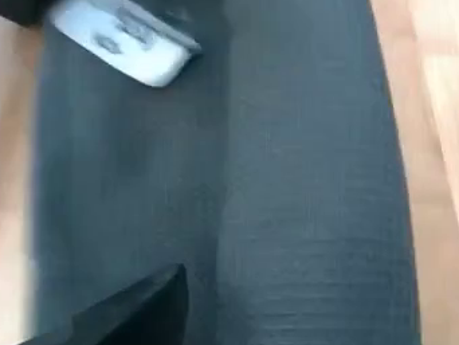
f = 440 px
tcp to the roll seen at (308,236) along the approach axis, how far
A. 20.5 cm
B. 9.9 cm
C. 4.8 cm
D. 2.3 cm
D
